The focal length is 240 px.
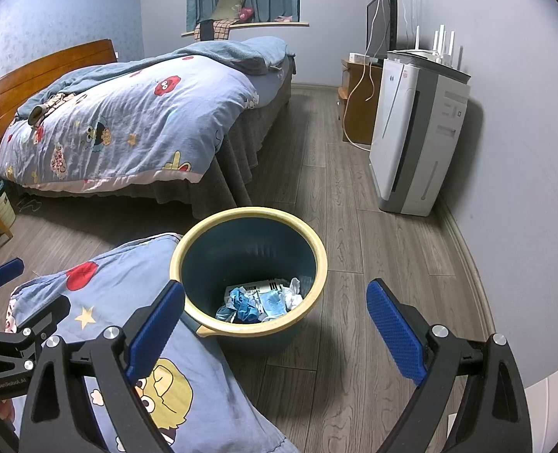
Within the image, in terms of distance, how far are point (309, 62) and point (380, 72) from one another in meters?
1.81

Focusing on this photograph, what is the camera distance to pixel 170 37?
7.236 ft

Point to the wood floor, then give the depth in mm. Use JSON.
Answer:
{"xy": [375, 245], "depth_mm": 749}

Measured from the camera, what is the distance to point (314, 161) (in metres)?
1.16

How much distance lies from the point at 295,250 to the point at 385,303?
38.1cm

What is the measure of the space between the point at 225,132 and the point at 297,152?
815mm

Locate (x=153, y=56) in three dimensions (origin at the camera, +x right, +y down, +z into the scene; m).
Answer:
(-1.790, -2.424, 2.402)

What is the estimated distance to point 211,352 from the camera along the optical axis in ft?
0.99

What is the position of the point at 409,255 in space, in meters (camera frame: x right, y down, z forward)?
(0.439, 0.101, 0.711)

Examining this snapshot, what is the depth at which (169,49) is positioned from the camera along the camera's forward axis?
2.33m

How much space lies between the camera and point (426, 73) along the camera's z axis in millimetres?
498

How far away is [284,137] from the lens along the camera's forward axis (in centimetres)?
137.6

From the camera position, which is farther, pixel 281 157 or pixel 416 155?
pixel 281 157

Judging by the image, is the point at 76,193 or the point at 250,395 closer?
the point at 250,395

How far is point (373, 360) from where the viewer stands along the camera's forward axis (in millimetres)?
474

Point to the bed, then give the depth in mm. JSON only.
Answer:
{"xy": [124, 129], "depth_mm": 530}

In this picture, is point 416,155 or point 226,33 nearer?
point 416,155

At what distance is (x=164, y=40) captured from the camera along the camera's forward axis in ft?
7.30

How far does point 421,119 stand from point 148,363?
0.83m
